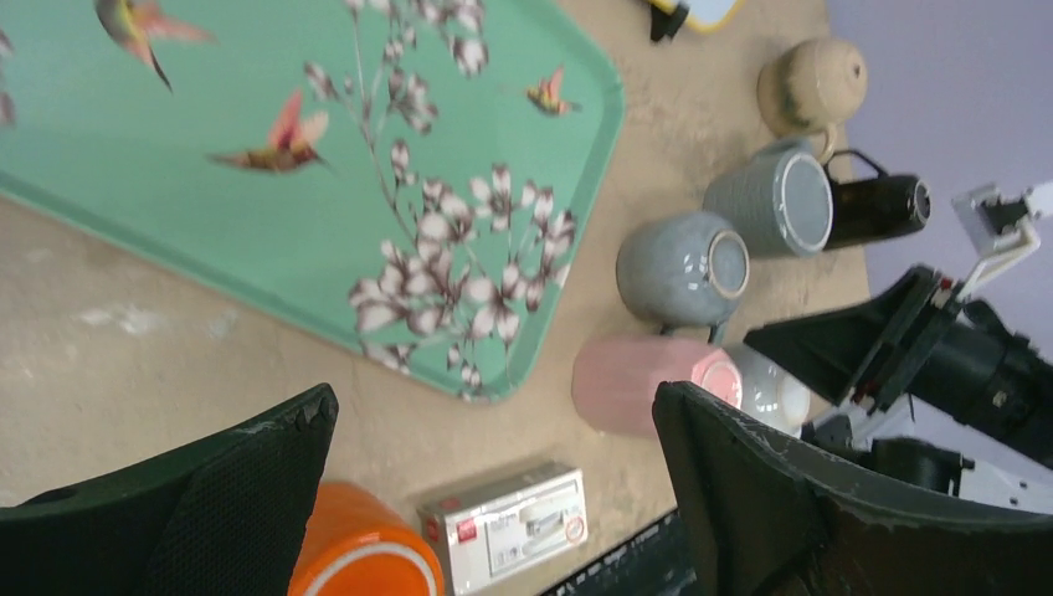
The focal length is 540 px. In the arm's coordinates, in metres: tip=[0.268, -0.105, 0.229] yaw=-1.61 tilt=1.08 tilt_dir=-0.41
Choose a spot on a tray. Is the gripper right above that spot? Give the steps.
Tray: at (381, 211)
Going straight down, the gripper lands at: (325, 382)
Offset right in the image ≈ 0.027 m
Offset up in the image ≈ 0.108 m
Image right, in the arm's axes = (cos(yaw), sin(yaw)) = (cos(-1.61), sin(-1.61)) = (-0.039, -0.999)
Image up, in the arm's axes = (-sin(yaw), cos(yaw)) = (0.999, -0.039)
Move = offset right × image right + offset up × image up = 0.027 × (-0.039, -0.999) + 0.108 × (0.999, -0.039) = (0.107, -0.031) m
Target = tip + move = (0.268, -0.105) + (0.107, -0.031) = (0.375, -0.136) m
Distance to move = √(0.107² + (-0.031)²) = 0.111 m
Lined up (within 0.02 m)? 0.111 ≥ 0.02, so no
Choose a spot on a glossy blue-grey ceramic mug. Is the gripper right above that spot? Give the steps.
Glossy blue-grey ceramic mug: at (682, 255)
Going straight down, the gripper lands at: (325, 382)
Offset right in the image ≈ 0.236 m
Offset up in the image ≈ 0.095 m
Image right, in the arm's axes = (cos(yaw), sin(yaw)) = (cos(-1.61), sin(-1.61)) = (-0.039, -0.999)
Image up, in the arm's axes = (-sin(yaw), cos(yaw)) = (0.999, -0.039)
Move = offset right × image right + offset up × image up = 0.236 × (-0.039, -0.999) + 0.095 × (0.999, -0.039) = (0.086, -0.239) m
Target = tip + move = (0.268, -0.105) + (0.086, -0.239) = (0.354, -0.344) m
Distance to move = √(0.086² + (-0.239)²) = 0.254 m
Lined up (within 0.02 m)? 0.254 ≥ 0.02, so no
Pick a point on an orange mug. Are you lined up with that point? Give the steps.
Orange mug: at (366, 555)
Going straight down, the gripper lands at: (325, 382)
Offset right in the image ≈ 0.004 m
Offset up in the image ≈ -0.079 m
Image right, in the arm's axes = (cos(yaw), sin(yaw)) = (cos(-1.61), sin(-1.61)) = (-0.039, -0.999)
Image up, in the arm's axes = (-sin(yaw), cos(yaw)) = (0.999, -0.039)
Move = offset right × image right + offset up × image up = 0.004 × (-0.039, -0.999) + (-0.079) × (0.999, -0.039) = (-0.079, -0.001) m
Target = tip + move = (0.268, -0.105) + (-0.079, -0.001) = (0.189, -0.106) m
Distance to move = √((-0.079)² + (-0.001)²) = 0.079 m
Lined up (within 0.02 m)? 0.079 ≥ 0.02, so no
